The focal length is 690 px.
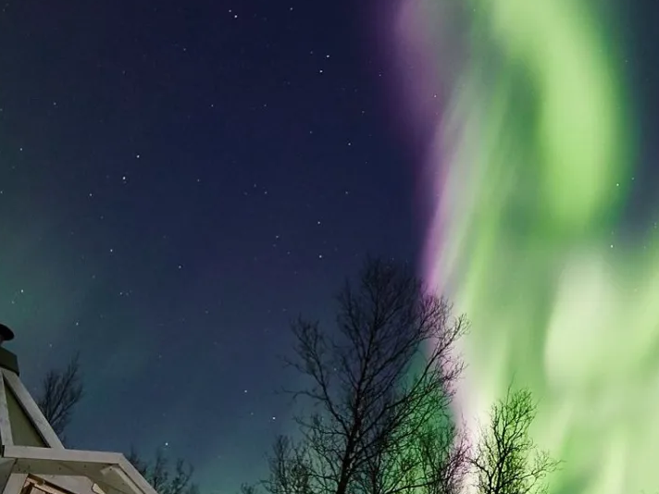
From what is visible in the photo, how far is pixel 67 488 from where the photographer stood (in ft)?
31.4

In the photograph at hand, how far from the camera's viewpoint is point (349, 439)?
61.6 feet

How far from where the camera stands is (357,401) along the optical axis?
1935 centimetres

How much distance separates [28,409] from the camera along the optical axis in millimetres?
12134

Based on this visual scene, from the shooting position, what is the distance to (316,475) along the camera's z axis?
61.9 feet

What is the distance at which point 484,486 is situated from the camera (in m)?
23.6

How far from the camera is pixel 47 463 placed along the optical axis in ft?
30.7

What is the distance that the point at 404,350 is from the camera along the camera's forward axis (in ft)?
66.2

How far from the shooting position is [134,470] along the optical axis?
9.98 m
